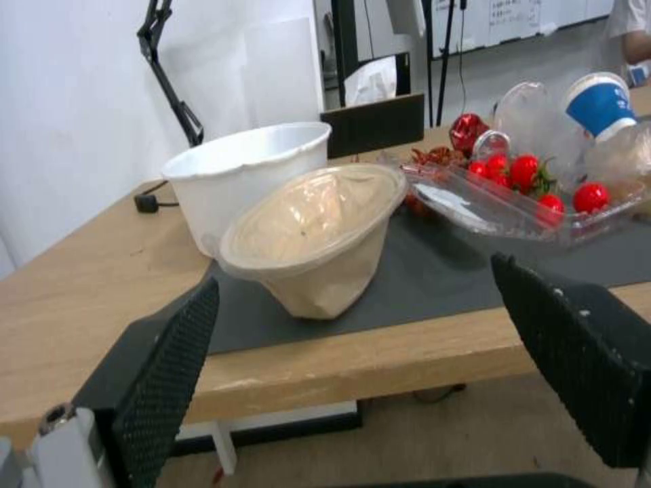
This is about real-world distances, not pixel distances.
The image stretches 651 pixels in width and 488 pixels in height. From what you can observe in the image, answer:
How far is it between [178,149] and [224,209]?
21.57 inches

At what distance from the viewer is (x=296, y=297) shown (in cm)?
24.2

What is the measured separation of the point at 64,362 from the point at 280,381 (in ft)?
0.672

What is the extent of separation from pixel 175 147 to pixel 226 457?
0.698m

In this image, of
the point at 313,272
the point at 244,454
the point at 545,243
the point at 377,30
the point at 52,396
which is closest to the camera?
the point at 313,272

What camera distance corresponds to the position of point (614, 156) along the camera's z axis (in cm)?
32.1

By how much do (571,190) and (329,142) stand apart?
44.1cm

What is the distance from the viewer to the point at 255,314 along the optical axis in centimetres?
29.1

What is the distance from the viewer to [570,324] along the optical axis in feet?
0.256

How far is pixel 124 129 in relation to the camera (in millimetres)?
782

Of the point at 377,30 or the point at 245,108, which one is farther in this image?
the point at 377,30

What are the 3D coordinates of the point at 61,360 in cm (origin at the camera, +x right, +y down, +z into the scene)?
(-23.5, 7.3, 28.9)

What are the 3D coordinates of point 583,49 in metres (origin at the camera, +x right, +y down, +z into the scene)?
(1.998, -1.177, 2.547)

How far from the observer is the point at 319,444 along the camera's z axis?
1049 mm

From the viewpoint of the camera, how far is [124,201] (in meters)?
0.692

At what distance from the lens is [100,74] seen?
745mm

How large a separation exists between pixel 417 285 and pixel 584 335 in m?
0.215

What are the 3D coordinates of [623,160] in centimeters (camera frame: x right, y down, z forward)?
(28.2, -6.4, 31.2)

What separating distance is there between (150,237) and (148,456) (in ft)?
1.580

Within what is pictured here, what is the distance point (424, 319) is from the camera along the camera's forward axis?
0.251 m

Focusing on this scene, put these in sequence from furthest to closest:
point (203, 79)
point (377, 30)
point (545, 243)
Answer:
point (377, 30), point (203, 79), point (545, 243)

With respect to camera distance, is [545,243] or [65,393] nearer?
[65,393]

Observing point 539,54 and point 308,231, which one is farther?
point 539,54
